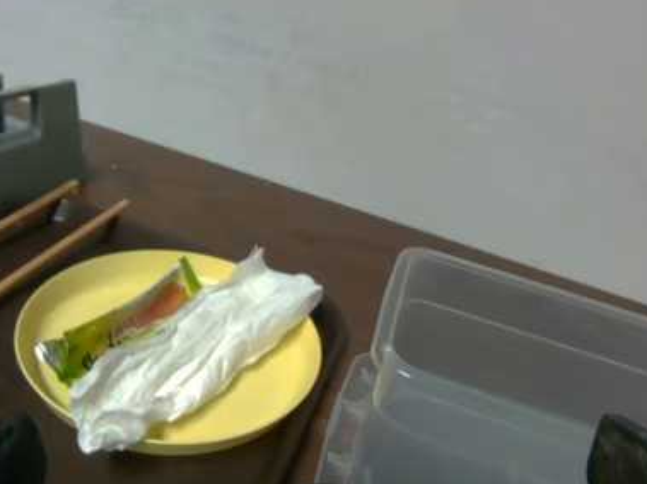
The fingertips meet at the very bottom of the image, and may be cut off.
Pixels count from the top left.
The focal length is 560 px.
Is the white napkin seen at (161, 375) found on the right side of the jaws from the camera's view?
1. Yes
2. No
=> 2
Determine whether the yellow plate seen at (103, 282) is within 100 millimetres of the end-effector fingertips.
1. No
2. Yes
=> 1
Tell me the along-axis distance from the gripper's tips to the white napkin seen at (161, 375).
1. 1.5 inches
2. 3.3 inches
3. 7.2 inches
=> 3
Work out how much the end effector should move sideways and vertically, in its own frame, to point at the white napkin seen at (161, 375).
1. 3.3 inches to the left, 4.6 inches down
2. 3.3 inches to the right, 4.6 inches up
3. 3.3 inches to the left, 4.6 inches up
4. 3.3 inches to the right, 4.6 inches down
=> 1
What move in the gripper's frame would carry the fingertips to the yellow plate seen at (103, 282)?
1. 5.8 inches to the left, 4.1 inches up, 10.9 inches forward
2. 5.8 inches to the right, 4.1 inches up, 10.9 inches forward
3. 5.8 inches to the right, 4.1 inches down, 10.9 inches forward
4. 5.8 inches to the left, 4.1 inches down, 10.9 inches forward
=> 4
